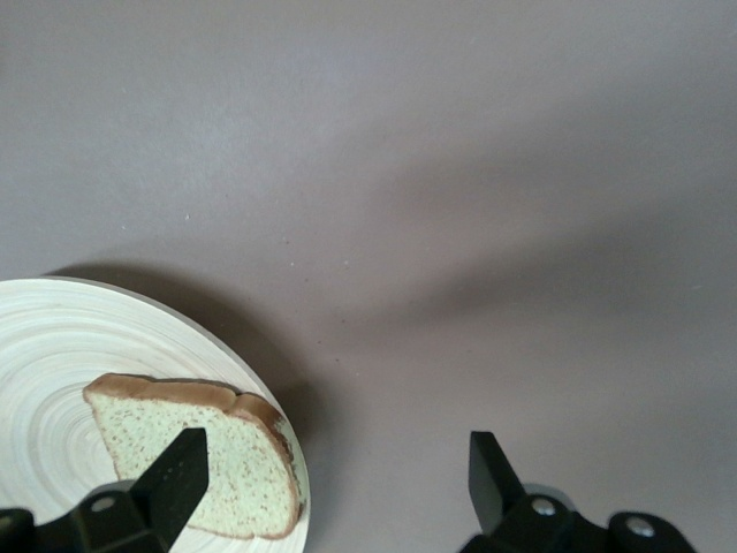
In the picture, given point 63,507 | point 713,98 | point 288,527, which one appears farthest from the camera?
point 63,507

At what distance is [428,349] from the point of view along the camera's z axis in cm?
29.3

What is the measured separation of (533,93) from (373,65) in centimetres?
9.0

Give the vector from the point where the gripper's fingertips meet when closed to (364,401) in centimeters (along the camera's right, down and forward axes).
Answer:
(0.6, 2.5, 14.3)

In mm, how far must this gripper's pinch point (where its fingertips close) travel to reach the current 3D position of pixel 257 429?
113

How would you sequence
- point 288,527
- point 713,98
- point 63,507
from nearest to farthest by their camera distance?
point 713,98 → point 288,527 → point 63,507

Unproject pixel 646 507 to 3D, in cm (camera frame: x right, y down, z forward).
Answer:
(19.9, 16.5, 31.9)

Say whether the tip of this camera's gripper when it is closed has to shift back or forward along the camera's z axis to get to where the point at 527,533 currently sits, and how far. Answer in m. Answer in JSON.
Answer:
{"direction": "back", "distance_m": 0.069}

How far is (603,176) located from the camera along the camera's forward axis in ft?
0.84

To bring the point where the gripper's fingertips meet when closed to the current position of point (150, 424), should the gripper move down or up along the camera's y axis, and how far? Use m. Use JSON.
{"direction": "down", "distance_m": 0.032}

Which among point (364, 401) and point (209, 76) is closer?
point (209, 76)

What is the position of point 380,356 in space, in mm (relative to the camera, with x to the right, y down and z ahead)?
(6, 52, 296)

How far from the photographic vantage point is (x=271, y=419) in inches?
10.24

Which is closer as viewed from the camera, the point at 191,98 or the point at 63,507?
the point at 191,98

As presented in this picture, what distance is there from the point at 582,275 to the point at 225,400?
22.8cm

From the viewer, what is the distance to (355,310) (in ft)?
0.94

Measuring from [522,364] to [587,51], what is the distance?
188 mm

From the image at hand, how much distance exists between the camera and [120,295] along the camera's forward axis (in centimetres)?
25.3

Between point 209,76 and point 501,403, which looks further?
point 501,403

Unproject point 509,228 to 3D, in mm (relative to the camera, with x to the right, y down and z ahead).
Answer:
(83, -30, 267)

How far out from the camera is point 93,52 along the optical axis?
0.25m

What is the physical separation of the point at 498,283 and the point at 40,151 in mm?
291

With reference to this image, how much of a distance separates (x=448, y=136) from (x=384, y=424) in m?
0.20

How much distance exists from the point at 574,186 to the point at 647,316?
0.10m

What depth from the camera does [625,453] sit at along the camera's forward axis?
30.7 cm

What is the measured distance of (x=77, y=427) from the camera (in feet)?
1.00

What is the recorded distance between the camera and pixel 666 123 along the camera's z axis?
0.805 ft
